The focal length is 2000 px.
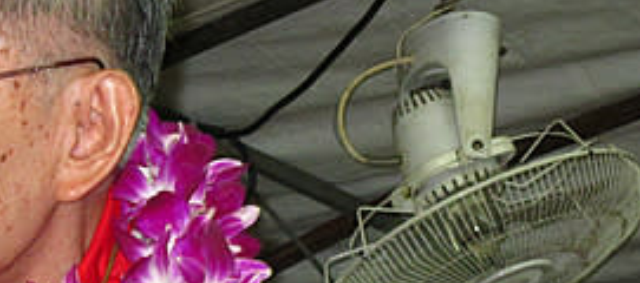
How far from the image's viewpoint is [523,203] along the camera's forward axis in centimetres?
360

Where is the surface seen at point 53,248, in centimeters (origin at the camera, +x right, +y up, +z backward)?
(-33, -13, -252)

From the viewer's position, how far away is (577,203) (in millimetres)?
3700

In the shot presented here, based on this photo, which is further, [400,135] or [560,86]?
[560,86]

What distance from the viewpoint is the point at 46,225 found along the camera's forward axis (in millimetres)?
2482

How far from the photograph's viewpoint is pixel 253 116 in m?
5.79

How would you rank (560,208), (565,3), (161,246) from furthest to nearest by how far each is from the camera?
(565,3) > (560,208) > (161,246)

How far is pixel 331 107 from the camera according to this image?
5716 mm

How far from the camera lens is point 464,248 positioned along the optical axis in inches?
144

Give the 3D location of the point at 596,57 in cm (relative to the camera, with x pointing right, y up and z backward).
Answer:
(76, 23, -547)

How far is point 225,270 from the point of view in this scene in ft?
8.04

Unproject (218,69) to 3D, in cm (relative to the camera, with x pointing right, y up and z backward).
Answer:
(-28, 20, -556)

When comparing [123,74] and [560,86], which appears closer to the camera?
[123,74]

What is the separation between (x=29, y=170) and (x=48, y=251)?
0.12 metres

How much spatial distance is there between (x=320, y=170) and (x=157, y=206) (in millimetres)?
3675

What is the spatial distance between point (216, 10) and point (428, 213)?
1.76 metres

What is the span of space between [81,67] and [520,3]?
8.99ft

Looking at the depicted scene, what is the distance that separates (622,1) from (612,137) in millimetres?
849

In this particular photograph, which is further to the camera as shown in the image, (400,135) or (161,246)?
(400,135)

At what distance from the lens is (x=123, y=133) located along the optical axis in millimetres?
2544

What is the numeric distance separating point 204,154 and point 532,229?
1240 millimetres

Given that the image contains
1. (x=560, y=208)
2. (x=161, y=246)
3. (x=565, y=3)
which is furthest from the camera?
(x=565, y=3)

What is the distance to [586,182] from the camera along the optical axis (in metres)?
3.64
